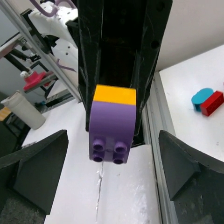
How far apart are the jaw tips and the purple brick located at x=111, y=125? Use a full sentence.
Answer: The distance separating the purple brick located at x=111, y=125 from the fingertips is 0.024 m.
